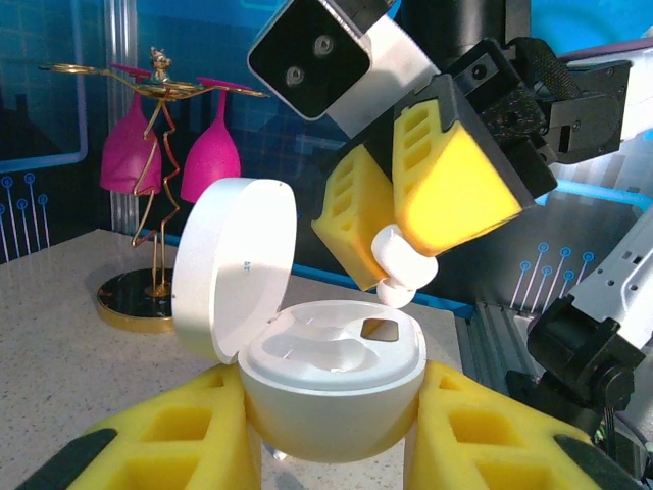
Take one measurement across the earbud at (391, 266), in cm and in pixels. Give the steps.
Physical span ≈ 1.8 cm
Opposite edges: (371, 250), (418, 288)
Span in pixels = √((418 − 371)² + (288 − 250)²) = 60 px
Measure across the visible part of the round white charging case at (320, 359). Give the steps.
Physical span ≈ 5.8 cm
Opposite edges: (187, 219), (397, 440)
Span in pixels = √((397 − 187)² + (440 − 219)²) = 305 px
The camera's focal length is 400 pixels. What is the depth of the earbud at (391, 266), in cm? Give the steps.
Depth = focal length × physical span ÷ span in pixels = 400 × 1.8 ÷ 60 = 12.0 cm
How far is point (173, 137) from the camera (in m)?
0.770
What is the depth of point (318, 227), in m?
0.146
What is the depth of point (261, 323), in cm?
10.0
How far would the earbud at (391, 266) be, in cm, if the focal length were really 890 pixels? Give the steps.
Depth = focal length × physical span ÷ span in pixels = 890 × 1.8 ÷ 60 = 26.7 cm
